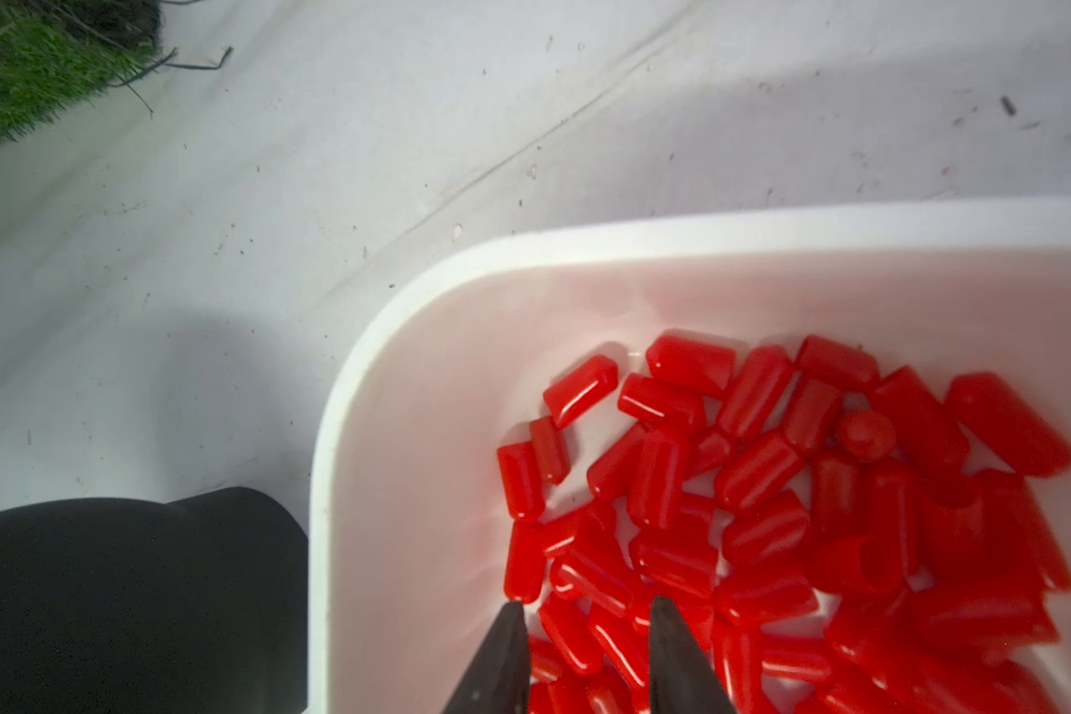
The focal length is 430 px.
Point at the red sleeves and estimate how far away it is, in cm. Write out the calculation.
Position in the image: (761, 467)
Edges: (719, 506), (789, 445)
Apparent size = √((789 - 719)² + (506 - 445)²) = 93 px
Actual size ≈ 2.3 cm
Distance = focal length · actual size / apparent size = 430 · 2.3 / 93 = 10.6 cm
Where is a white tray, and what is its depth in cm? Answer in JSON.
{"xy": [347, 414], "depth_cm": 8.6}
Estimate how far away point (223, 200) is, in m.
0.192
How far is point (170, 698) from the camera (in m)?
0.122
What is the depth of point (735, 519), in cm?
11.6
